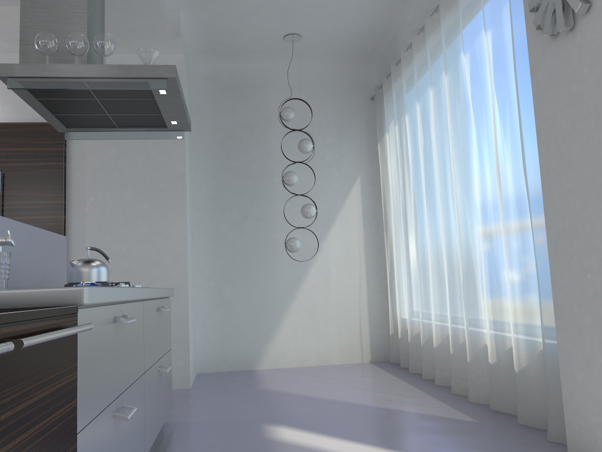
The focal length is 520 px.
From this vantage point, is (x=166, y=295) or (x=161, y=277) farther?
(x=161, y=277)

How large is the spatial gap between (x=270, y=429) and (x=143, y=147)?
2972mm

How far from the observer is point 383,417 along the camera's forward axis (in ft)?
11.3

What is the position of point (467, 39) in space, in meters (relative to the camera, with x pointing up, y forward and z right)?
(1.31, 3.66, 1.16)

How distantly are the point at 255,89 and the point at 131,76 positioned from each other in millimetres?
3419

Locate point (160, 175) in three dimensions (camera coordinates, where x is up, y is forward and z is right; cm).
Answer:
(48, 498, -134)

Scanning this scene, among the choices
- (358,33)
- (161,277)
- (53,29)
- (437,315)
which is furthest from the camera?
(358,33)

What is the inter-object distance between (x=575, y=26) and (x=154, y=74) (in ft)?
6.90

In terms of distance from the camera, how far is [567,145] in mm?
2518

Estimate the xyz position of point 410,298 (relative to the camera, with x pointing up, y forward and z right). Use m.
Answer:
(-0.70, 5.01, 1.05)

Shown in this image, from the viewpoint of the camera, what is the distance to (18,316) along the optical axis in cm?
110

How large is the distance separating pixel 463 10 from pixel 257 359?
3966 mm

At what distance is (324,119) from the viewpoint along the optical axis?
615cm

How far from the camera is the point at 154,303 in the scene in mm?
2959

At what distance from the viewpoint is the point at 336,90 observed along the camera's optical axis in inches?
244

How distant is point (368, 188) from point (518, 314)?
3197 mm

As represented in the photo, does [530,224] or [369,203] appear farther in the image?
[369,203]

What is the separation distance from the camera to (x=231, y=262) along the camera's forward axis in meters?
5.81

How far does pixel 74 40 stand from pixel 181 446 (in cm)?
234

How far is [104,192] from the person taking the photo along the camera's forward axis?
16.1ft

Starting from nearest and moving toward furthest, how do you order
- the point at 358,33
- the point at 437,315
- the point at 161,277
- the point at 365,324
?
1. the point at 437,315
2. the point at 161,277
3. the point at 358,33
4. the point at 365,324

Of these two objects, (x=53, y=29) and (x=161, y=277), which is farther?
(x=161, y=277)

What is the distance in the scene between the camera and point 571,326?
8.31 ft
